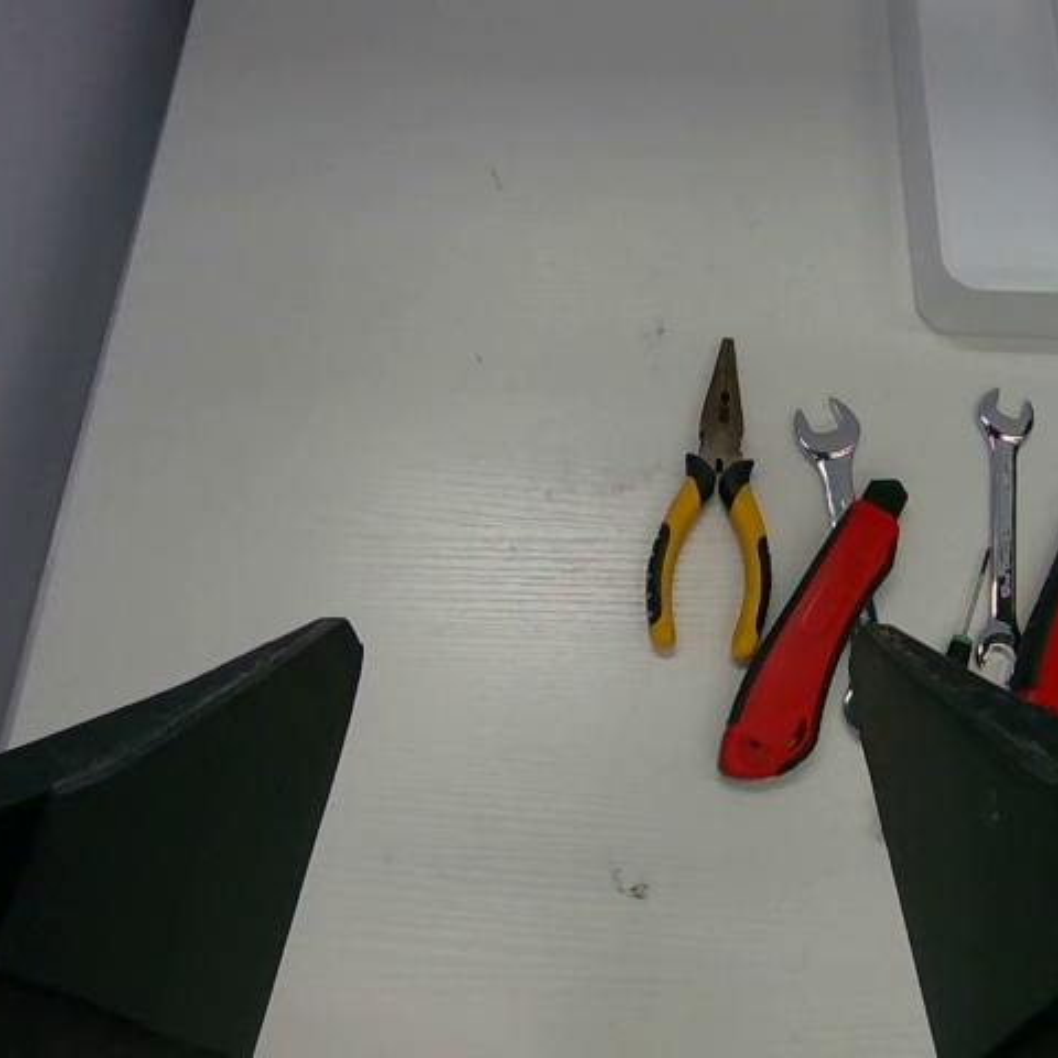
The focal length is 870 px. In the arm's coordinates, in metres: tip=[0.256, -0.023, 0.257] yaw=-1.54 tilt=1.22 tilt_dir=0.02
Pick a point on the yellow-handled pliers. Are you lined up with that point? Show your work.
Yellow-handled pliers: at (719, 468)
Going straight down, the gripper lands at: (605, 764)
Gap right in the image ≈ 0.053 m
Gap up in the image ≈ 0.140 m
Image right, in the arm's axes = (cos(yaw), sin(yaw)) = (cos(-1.54), sin(-1.54)) = (0.031, -1.000)
Image up, in the arm's axes = (-sin(yaw), cos(yaw)) = (1.000, 0.031)
Move = gap right · image right + gap up · image up = 0.053 · (0.031, -1.000) + 0.140 · (1.000, 0.031) = (0.142, -0.049) m
Goal = tip + move = (0.256, -0.023) + (0.142, -0.049) = (0.398, -0.072) m
Length of the move = √(0.142² + (-0.049)²) = 0.150 m
Lined up (within 0.02 m)? 0.150 ≥ 0.02, so no
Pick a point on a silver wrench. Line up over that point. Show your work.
Silver wrench: at (1003, 430)
Going straight down, the gripper lands at: (605, 764)
Gap right in the image ≈ 0.198 m
Gap up in the image ≈ 0.163 m
Image right, in the arm's axes = (cos(yaw), sin(yaw)) = (cos(-1.54), sin(-1.54)) = (0.031, -1.000)
Image up, in the arm's axes = (-sin(yaw), cos(yaw)) = (1.000, 0.031)
Move = gap right · image right + gap up · image up = 0.198 · (0.031, -1.000) + 0.163 · (1.000, 0.031) = (0.169, -0.193) m
Goal = tip + move = (0.256, -0.023) + (0.169, -0.193) = (0.425, -0.216) m
Length of the move = √(0.169² + (-0.193)²) = 0.257 m
Lined up already (within 0.02 m)? 0.257 ≥ 0.02, so no
